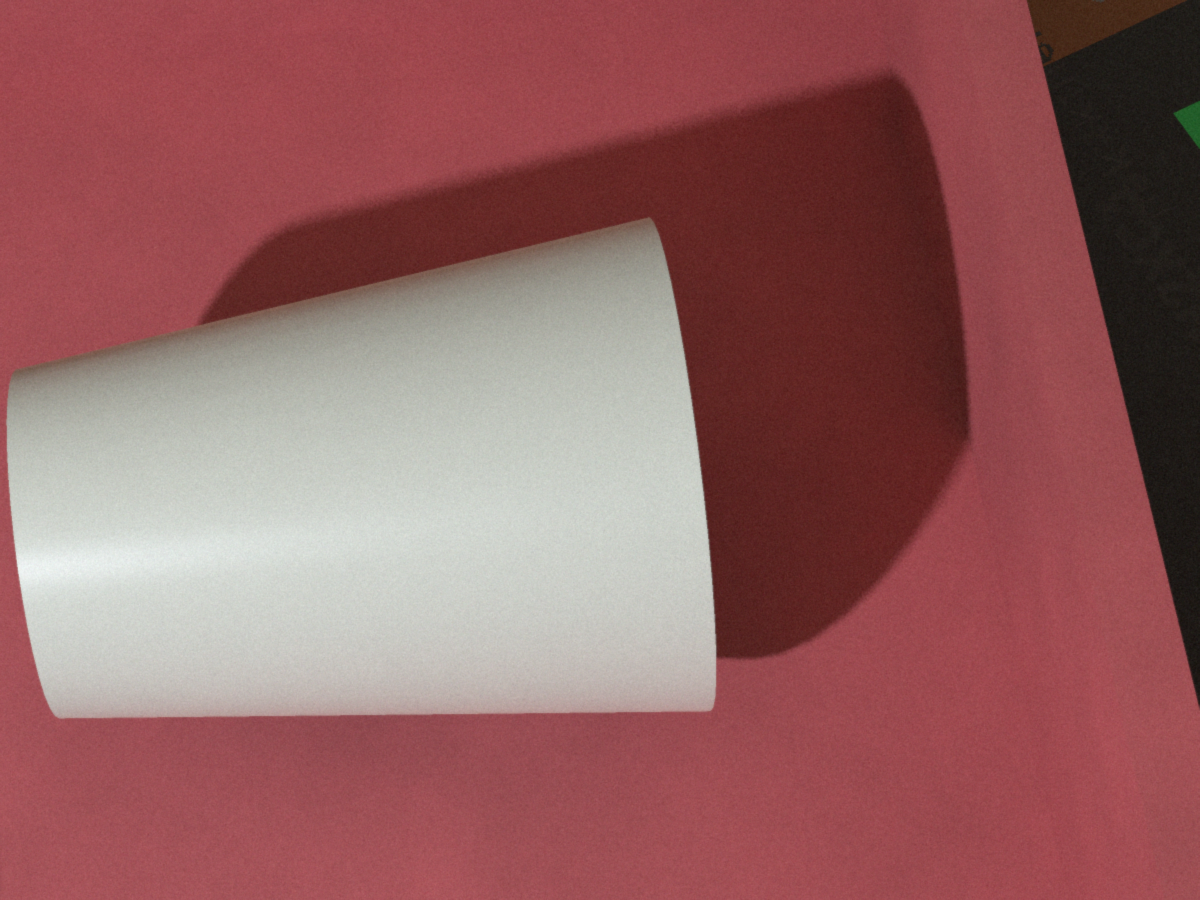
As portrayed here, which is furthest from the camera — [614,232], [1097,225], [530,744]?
[1097,225]

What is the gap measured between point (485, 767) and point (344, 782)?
2.5 centimetres

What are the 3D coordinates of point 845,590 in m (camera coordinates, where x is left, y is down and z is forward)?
(-0.045, 0.026, 0.560)

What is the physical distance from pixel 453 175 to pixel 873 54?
0.089 meters

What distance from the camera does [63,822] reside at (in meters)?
0.541

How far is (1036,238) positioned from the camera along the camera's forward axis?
51.1 cm

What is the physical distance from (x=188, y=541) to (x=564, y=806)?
0.310 ft

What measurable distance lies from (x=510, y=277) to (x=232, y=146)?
4.83 inches

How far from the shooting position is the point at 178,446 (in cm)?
48.9

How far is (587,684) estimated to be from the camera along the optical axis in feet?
1.646

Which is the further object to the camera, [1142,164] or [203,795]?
[1142,164]

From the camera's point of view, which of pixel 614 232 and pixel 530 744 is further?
pixel 530 744

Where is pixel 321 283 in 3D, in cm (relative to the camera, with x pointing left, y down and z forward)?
(5.4, -3.2, 59.1)

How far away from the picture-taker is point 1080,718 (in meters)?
0.503

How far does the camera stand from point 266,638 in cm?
49.2

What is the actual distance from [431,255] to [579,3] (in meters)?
0.064

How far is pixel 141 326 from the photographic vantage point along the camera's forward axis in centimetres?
58.7

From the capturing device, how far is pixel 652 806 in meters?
0.541

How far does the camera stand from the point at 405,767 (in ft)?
1.788

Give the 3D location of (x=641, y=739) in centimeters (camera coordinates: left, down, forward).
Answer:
(-0.7, 5.2, 54.7)

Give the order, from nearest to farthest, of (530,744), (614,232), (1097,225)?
(614,232) → (530,744) → (1097,225)

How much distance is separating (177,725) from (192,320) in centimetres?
8.4
